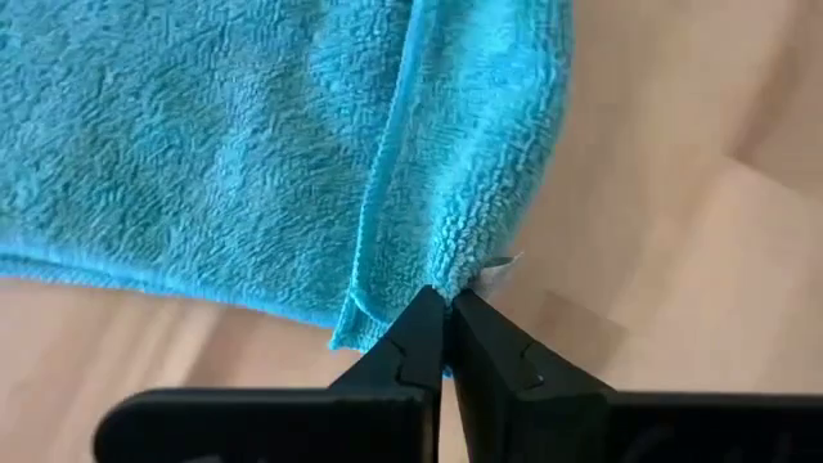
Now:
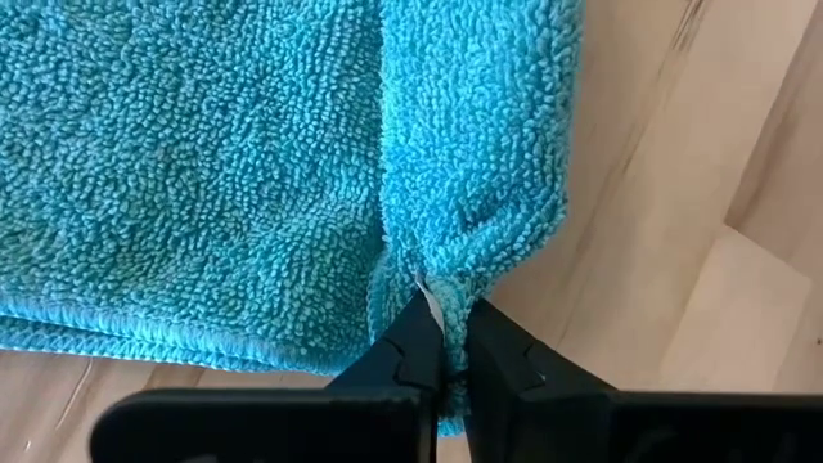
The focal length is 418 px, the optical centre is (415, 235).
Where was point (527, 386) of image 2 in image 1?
on the gripper
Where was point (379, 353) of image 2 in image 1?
on the gripper
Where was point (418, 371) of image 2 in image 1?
on the gripper
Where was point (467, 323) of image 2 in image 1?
on the gripper
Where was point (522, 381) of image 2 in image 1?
on the gripper
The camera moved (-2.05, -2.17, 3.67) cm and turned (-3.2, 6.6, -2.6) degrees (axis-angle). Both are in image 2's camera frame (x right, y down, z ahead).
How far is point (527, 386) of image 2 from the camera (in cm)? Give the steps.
Match in image 1: it moves with the camera, so can't triangulate
Depth ~ 6.0 cm
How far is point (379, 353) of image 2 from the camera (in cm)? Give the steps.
Match in image 1: it moves with the camera, so can't triangulate
Depth ~ 7.0 cm
